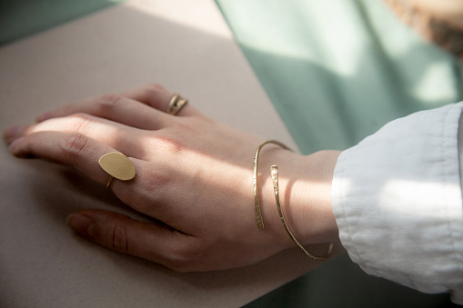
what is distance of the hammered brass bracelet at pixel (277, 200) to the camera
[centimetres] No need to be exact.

28 centimetres

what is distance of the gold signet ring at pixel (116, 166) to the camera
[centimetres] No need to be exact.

29 centimetres

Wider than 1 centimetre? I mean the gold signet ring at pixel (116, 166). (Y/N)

Y

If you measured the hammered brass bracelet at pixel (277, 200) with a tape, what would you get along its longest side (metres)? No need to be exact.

0.07 metres

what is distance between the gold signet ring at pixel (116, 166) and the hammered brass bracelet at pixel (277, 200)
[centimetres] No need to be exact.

9 centimetres

